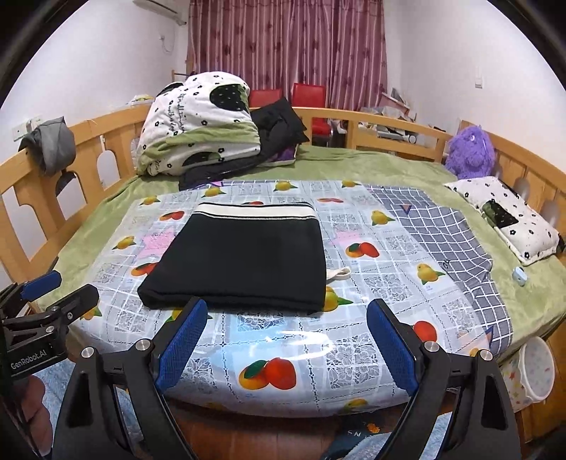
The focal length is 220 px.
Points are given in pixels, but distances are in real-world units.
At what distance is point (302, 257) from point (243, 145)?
62.7 centimetres

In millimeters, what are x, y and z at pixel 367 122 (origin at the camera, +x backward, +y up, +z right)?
(-1079, 695, 469)

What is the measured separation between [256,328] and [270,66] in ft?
8.541

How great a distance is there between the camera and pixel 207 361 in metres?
0.274

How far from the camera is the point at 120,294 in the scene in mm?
345

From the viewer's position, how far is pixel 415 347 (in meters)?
0.068

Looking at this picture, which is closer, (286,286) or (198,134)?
(286,286)

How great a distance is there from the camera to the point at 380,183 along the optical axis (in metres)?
0.825

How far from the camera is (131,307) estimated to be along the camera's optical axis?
32.7cm

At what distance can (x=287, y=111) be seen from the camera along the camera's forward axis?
3.016ft

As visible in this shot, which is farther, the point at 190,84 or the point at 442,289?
the point at 190,84

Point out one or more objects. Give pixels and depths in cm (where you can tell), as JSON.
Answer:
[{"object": "grey checked cloth", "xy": [456, 241], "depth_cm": 50.1}, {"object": "white bin", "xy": [534, 371]}]

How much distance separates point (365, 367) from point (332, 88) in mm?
2638

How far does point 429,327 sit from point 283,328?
253 mm

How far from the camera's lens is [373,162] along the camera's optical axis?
103.5 cm

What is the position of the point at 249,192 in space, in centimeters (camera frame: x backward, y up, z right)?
(-70.9, 16.3, -12.6)

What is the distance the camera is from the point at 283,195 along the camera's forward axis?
2.222ft

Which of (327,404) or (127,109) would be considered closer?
(327,404)
